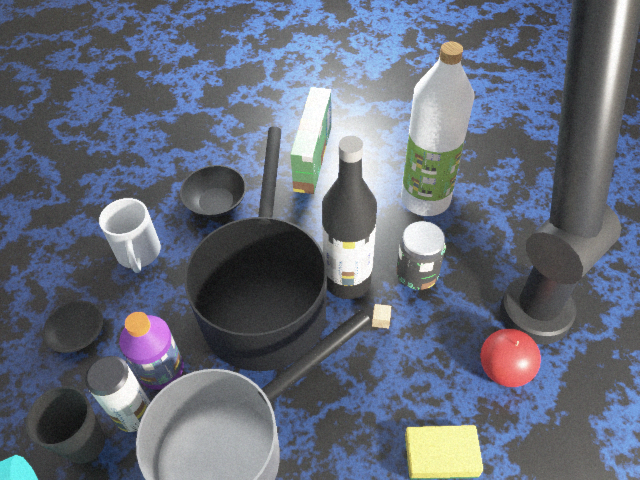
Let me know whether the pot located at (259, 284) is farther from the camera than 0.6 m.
yep
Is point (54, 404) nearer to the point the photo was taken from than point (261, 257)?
yep
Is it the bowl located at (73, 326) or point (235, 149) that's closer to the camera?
the bowl located at (73, 326)
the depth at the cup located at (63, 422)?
0.832 m
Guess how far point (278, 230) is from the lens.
0.948 m
